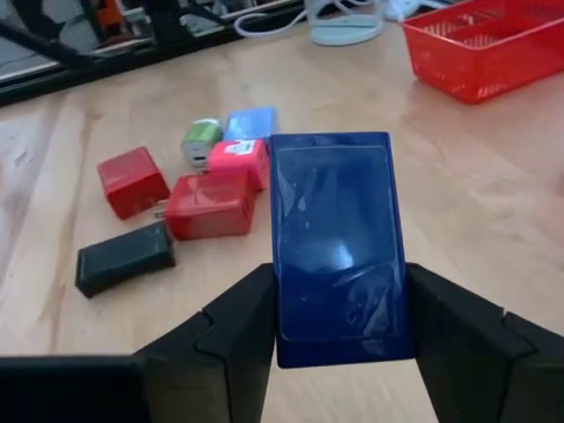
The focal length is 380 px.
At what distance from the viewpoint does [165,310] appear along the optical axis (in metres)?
0.229

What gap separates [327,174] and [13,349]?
0.763 feet

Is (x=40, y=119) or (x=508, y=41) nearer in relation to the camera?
(x=508, y=41)

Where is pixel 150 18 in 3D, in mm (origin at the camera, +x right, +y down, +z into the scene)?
(-196, -291, 579)

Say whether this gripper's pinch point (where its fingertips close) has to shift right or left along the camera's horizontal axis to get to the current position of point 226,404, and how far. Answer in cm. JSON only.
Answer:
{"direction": "left", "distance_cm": 2.5}

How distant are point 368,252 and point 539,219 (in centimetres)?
18.8

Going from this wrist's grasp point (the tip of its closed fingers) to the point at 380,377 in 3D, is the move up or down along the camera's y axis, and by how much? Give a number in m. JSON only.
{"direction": "down", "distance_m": 0.058}

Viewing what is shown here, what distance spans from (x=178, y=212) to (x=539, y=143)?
271 mm

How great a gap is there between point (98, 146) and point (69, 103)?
0.547 feet

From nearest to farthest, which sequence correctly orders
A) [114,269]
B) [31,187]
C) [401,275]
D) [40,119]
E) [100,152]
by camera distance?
[401,275] → [114,269] → [31,187] → [100,152] → [40,119]

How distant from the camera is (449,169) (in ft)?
0.901

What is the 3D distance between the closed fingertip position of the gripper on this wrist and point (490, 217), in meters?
0.169

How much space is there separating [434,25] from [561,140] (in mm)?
181

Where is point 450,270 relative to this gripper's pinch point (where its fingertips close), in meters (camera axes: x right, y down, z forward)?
(0.079, 0.015, 0.100)

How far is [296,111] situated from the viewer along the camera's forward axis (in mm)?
391

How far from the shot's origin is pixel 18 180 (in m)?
0.392

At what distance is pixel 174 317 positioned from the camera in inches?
8.82

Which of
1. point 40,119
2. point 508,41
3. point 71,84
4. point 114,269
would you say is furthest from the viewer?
point 71,84

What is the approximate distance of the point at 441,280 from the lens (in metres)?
0.088

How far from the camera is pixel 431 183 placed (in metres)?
0.267

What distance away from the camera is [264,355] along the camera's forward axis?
8.5 cm

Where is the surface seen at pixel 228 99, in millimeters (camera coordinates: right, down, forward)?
(-61, -131, 446)

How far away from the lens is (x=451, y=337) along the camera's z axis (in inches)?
2.89

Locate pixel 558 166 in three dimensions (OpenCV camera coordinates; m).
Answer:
(0.195, -0.032, 0.255)

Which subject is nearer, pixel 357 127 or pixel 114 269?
pixel 114 269

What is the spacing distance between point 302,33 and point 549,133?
401mm

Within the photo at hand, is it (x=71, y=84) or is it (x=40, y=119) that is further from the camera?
(x=71, y=84)
